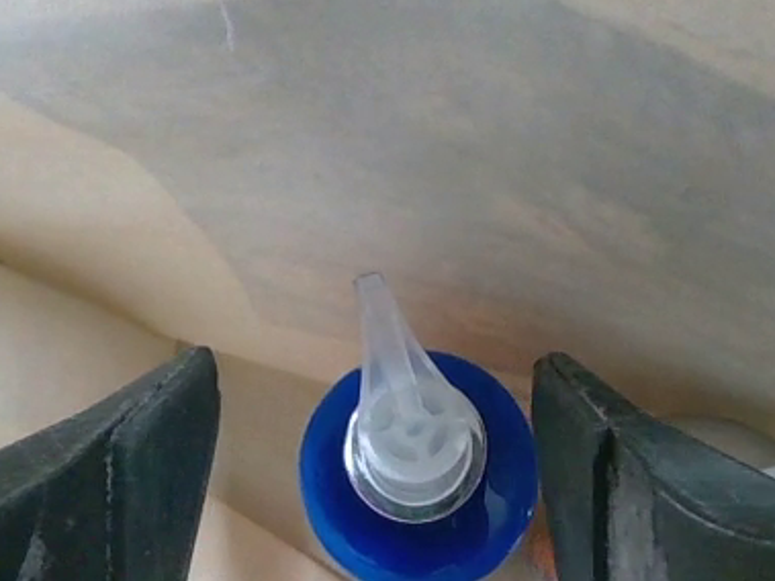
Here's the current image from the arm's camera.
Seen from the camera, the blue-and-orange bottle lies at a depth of 6 in.
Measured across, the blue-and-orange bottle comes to 2 in.
